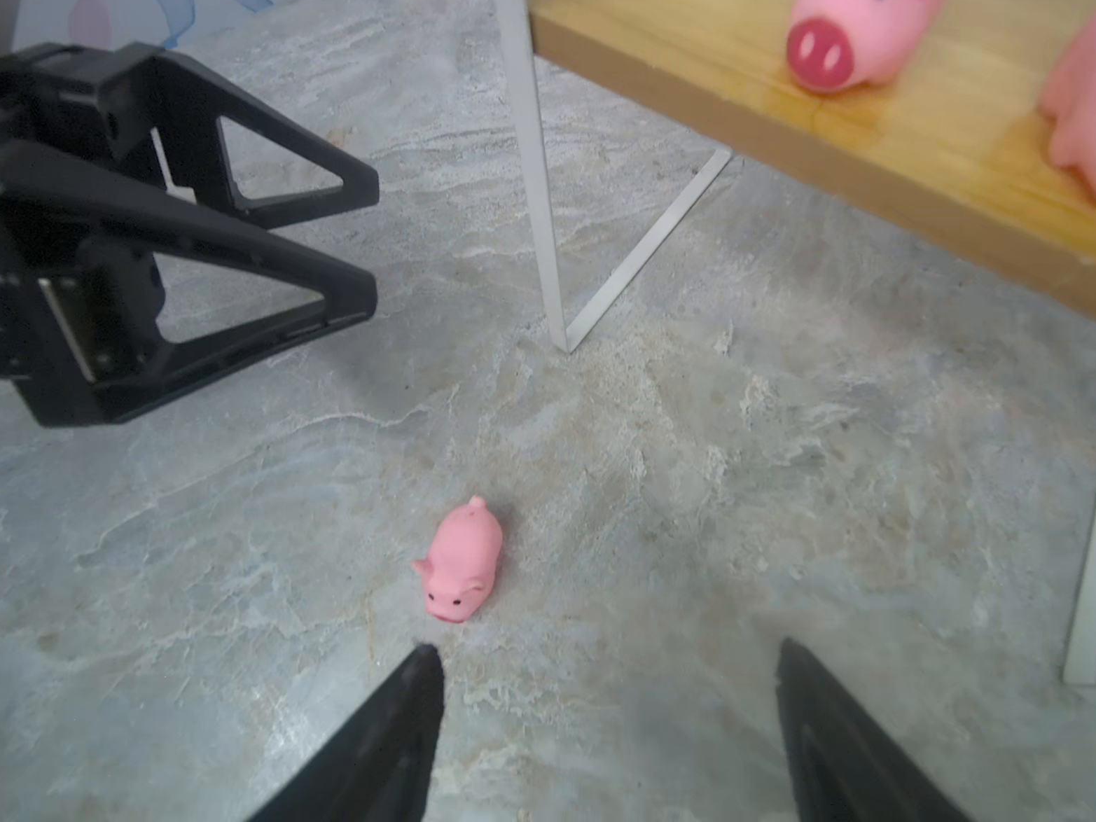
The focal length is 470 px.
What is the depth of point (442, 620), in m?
0.215
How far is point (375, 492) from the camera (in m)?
0.240
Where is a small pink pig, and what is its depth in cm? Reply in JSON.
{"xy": [456, 569], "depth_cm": 20.0}
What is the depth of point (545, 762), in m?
0.193
